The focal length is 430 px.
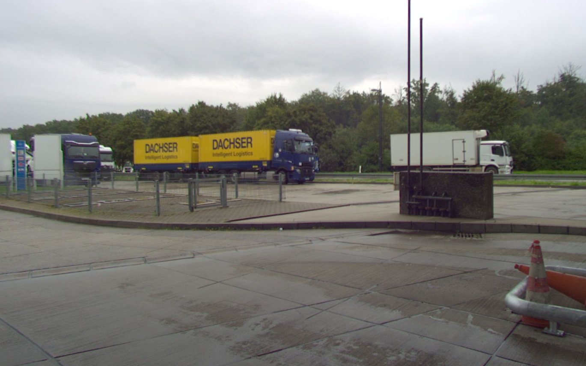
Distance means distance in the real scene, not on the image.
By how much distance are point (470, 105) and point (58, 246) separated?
42.9 m

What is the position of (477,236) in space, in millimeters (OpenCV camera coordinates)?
(3826, 1083, 8769)

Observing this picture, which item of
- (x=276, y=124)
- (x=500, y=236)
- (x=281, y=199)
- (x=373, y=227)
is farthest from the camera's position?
(x=276, y=124)

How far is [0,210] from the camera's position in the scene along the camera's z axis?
1619cm

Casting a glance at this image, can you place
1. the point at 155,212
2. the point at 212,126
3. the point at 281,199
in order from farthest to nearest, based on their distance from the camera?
the point at 212,126 → the point at 281,199 → the point at 155,212

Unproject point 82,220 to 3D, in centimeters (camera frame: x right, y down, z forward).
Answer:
(-555, 96, 1167)

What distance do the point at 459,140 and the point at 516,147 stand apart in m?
7.78

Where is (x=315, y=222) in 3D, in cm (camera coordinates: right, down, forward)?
(51, 86, 973)

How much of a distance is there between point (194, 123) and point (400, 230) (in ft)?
179

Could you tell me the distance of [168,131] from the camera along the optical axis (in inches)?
2471

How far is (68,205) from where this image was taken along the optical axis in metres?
13.3

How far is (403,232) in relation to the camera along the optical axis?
9289 mm

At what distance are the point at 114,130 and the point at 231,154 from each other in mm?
45005

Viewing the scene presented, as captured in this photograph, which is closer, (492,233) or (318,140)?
(492,233)

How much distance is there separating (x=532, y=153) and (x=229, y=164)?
29.0 m

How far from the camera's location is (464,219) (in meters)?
9.51

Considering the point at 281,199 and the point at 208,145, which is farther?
the point at 208,145

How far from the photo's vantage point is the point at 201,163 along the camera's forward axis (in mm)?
36122

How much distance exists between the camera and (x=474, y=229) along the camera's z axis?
893 cm

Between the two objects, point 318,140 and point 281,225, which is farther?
point 318,140

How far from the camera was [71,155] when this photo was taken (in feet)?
98.4

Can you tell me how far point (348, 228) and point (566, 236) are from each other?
4.26 m

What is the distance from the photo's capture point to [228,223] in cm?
997
